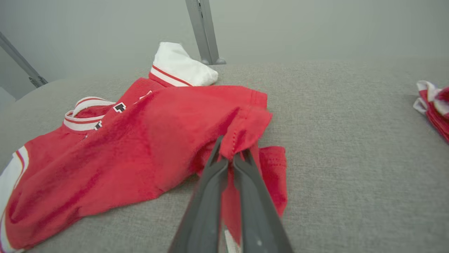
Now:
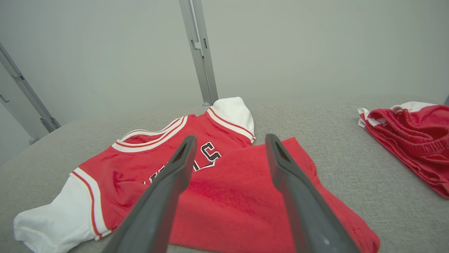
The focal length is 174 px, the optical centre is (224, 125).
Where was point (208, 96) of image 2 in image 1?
[207, 53]
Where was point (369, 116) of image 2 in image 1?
[438, 97]
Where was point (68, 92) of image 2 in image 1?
[49, 47]
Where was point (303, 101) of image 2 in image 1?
[330, 63]
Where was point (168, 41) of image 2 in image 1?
out of view
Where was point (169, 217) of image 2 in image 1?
on the gripper
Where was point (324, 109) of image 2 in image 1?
[360, 78]
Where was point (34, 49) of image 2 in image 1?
out of view
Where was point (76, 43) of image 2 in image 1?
out of view
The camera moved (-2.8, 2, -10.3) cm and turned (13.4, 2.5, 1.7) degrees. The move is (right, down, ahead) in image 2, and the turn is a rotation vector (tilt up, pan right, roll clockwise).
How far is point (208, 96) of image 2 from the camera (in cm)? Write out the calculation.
In image 1: (207, 53)
Lens distortion: small
With the camera's turn undone = (207, 53) rotated by (-13.4, -2.5, -1.7) degrees = (199, 98)
Parallax in x = 199 - 208 = -9 px, too small to triangulate
Estimated depth ≈ 79.0 cm
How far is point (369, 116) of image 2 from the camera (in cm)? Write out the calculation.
In image 1: (438, 97)
Lens distortion: too large to triangulate
Estimated depth ≈ 27.9 cm
